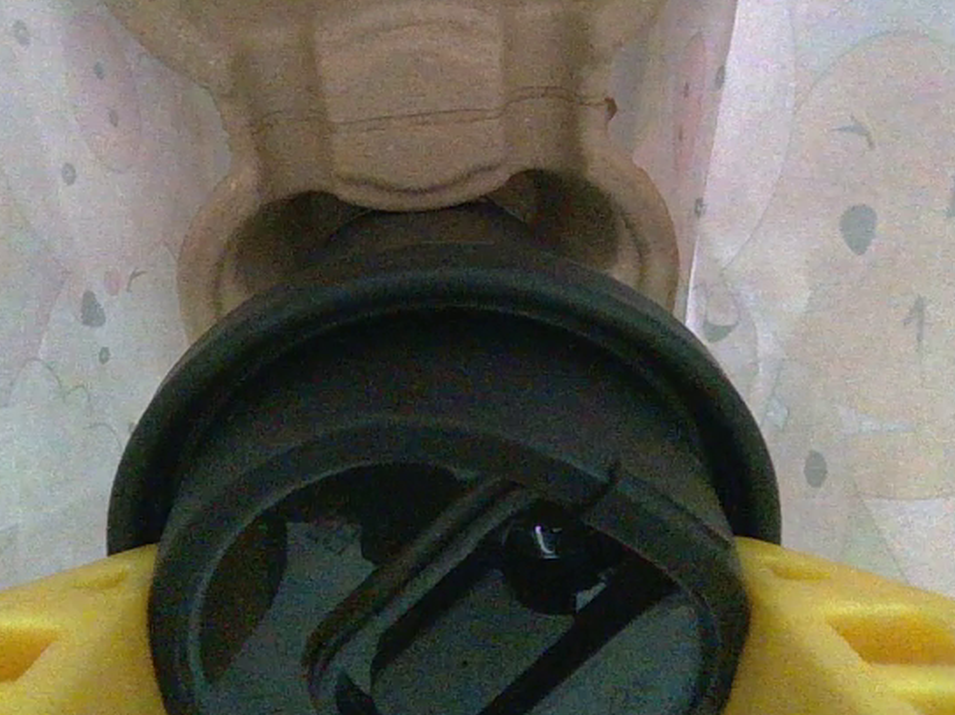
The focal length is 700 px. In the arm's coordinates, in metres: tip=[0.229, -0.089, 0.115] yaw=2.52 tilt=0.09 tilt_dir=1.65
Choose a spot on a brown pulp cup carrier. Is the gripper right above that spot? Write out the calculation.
Brown pulp cup carrier: at (402, 88)
Going straight down, the gripper lands at: (447, 575)
Error right in the image ≈ -0.003 m
Error up in the image ≈ 0.052 m
Image right, in the arm's axes = (cos(yaw), sin(yaw)) = (cos(2.52), sin(2.52)) = (-0.813, 0.582)
Image up, in the arm's axes = (-sin(yaw), cos(yaw)) = (-0.582, -0.813)
Move = error right × image right + error up × image up = -0.003 × (-0.813, 0.582) + 0.052 × (-0.582, -0.813) = (-0.028, -0.044) m
New position = tip + move = (0.229, -0.089) + (-0.028, -0.044) = (0.201, -0.133) m
Length of the move = √((-0.028)² + (-0.044)²) = 0.052 m
Lined up (within 0.02 m)? 0.052 ≥ 0.02, so no
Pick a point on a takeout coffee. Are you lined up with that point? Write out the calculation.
Takeout coffee: at (446, 497)
Going straight down, the gripper lands at: (447, 575)
Error right in the image ≈ 0.000 m
Error up in the image ≈ 0.024 m
Image right, in the arm's axes = (cos(yaw), sin(yaw)) = (cos(2.52), sin(2.52)) = (-0.813, 0.582)
Image up, in the arm's axes = (-sin(yaw), cos(yaw)) = (-0.582, -0.813)
Move = error right × image right + error up × image up = 0.000 × (-0.813, 0.582) + 0.024 × (-0.582, -0.813) = (-0.014, -0.020) m
New position = tip + move = (0.229, -0.089) + (-0.014, -0.020) = (0.215, -0.109) m
Length of the move = √((-0.014)² + (-0.020)²) = 0.024 m
Lined up (within 0.02 m)? 0.024 ≥ 0.02, so no
